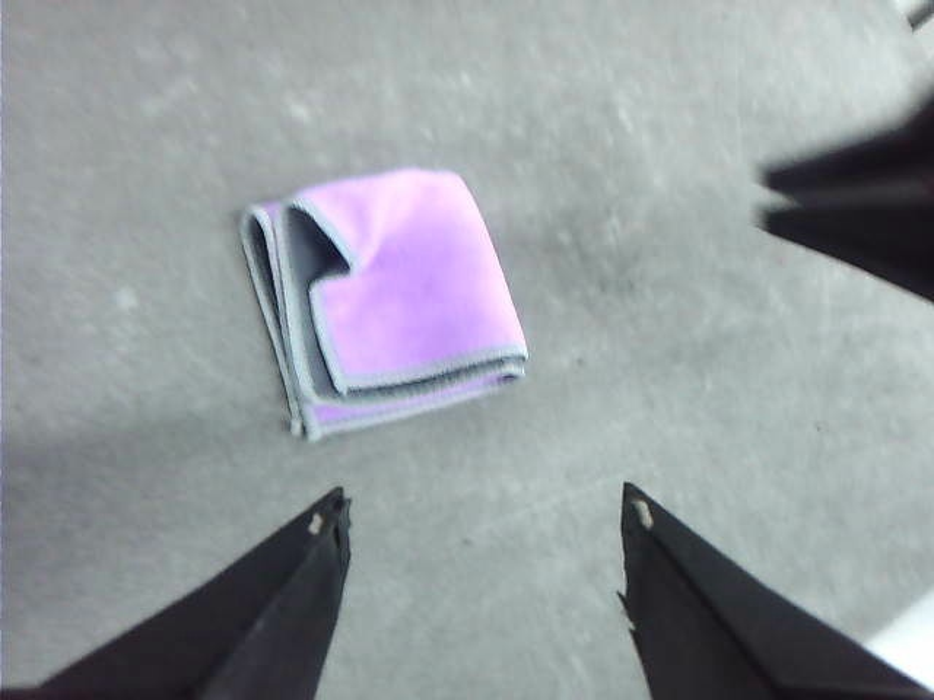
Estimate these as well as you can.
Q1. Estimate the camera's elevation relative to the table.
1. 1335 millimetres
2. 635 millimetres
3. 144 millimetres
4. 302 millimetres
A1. 4. 302 millimetres

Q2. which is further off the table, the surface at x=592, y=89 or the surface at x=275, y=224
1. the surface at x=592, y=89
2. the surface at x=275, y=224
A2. 2. the surface at x=275, y=224

